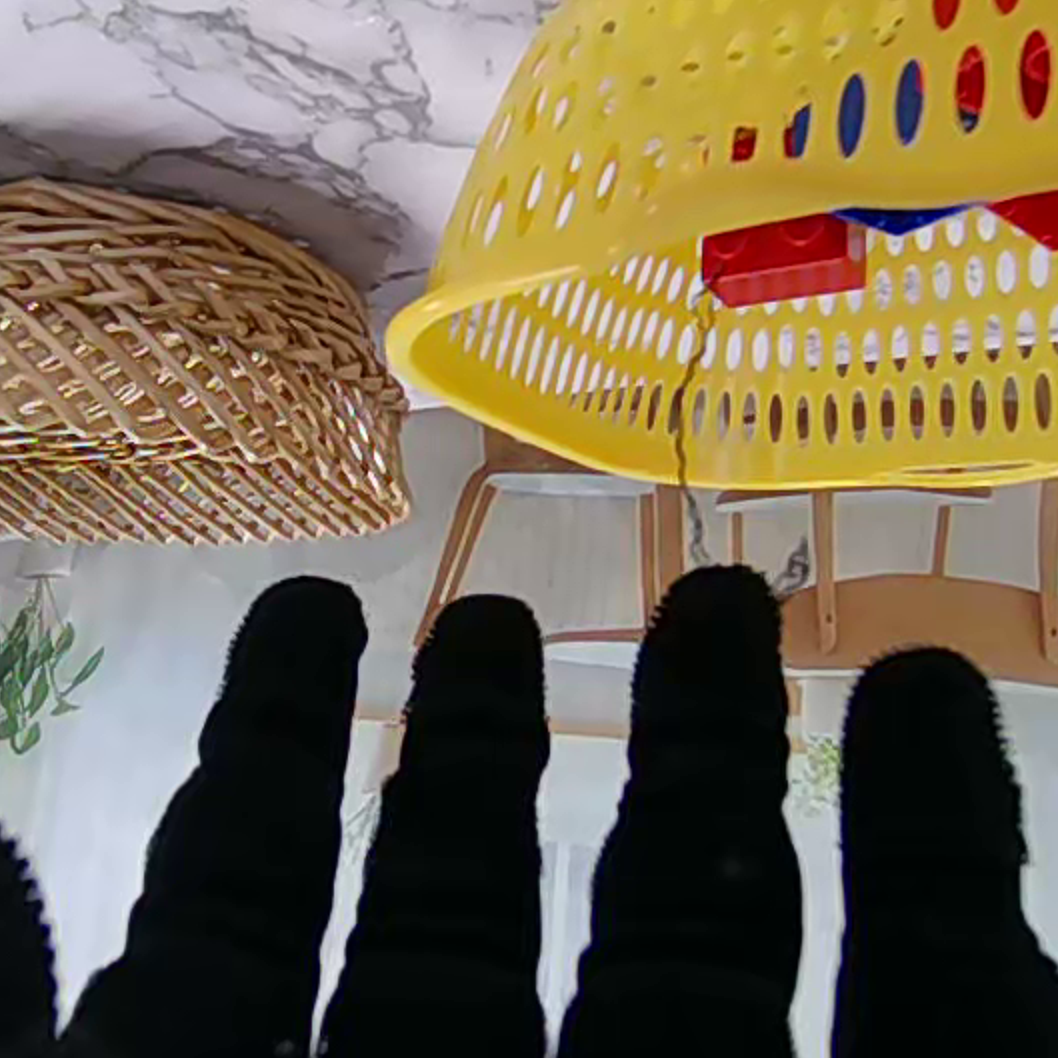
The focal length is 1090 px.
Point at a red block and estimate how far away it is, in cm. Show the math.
Pixel: (785, 261)
Edges: (702, 274), (863, 246)
Size in pixels = sqrt((863 - 702)**2 + (274 - 246)**2) = 163 px
Physical size ~ 3.4 cm
Distance from the camera = focal length * physical size / size in pixels = 1090 * 3.4 / 163 = 22.7 cm
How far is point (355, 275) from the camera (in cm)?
34.9
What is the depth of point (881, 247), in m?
0.267
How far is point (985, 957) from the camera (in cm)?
10.4
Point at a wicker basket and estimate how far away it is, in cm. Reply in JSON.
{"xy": [109, 351], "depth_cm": 27.2}
